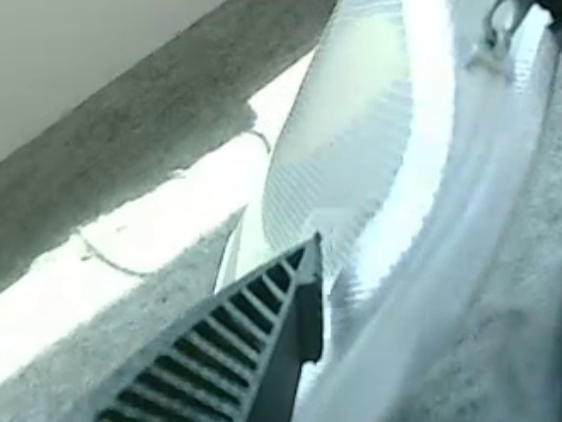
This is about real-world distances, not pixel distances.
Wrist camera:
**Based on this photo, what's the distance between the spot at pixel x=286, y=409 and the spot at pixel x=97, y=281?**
About 269 mm

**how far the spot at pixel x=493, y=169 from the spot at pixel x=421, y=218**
About 14 mm

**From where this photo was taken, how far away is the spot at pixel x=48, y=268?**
About 387 mm

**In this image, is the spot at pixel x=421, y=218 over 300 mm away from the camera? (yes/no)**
No

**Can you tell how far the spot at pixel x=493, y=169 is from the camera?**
About 117 mm

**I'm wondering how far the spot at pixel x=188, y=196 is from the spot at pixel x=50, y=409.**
About 113 mm

